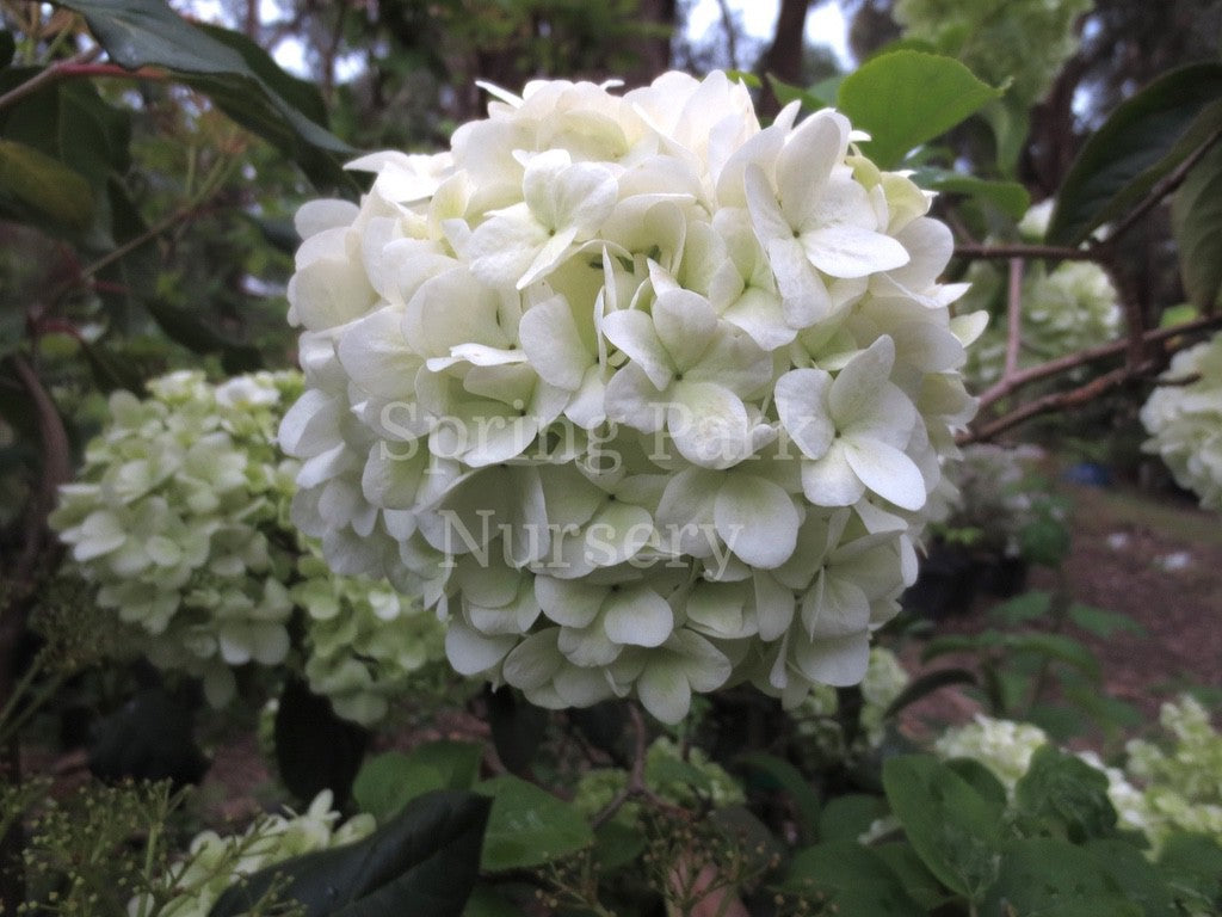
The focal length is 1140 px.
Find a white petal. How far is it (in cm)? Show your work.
Position in the image: (757, 519)
Opposite edges: (727, 477), (783, 561)
Apparent span = sqrt((783 - 727)**2 + (561 - 477)**2) = 101 px
Physical span ~ 2.0 cm
Depth = focal length * physical span / apparent span = 1140 * 2.0 / 101 = 22.6 cm
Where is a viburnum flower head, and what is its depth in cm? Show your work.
Position in the image: (631, 391)
Opposite edges: (304, 346), (960, 424)
Apparent span = sqrt((960 - 304)**2 + (424 - 346)**2) = 661 px
Physical span ~ 13.2 cm
Depth = focal length * physical span / apparent span = 1140 * 13.2 / 661 = 22.8 cm
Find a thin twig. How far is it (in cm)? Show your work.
Position in the image: (1026, 252)
Opposite edges: (955, 251), (1108, 256)
Apparent span = sqrt((1108 - 955)**2 + (256 - 251)**2) = 153 px
Physical span ~ 4.6 cm
Depth = focal length * physical span / apparent span = 1140 * 4.6 / 153 = 34.3 cm
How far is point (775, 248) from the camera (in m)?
0.218
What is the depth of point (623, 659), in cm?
24.3
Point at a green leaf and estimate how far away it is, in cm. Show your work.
Position in the image: (909, 100)
Opposite edges: (846, 114), (1000, 90)
Apparent span = sqrt((1000 - 846)**2 + (114 - 90)**2) = 156 px
Physical span ~ 4.0 cm
Depth = focal length * physical span / apparent span = 1140 * 4.0 / 156 = 29.2 cm
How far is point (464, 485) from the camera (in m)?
0.231
